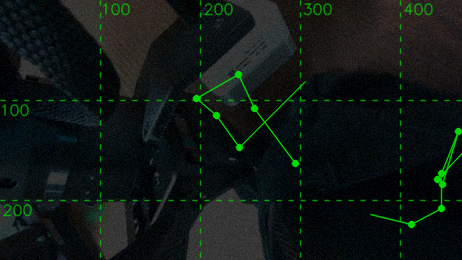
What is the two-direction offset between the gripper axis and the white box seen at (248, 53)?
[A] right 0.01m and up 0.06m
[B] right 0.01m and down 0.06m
[A] right 0.01m and up 0.06m
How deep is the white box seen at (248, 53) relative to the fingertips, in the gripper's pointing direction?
0.03m
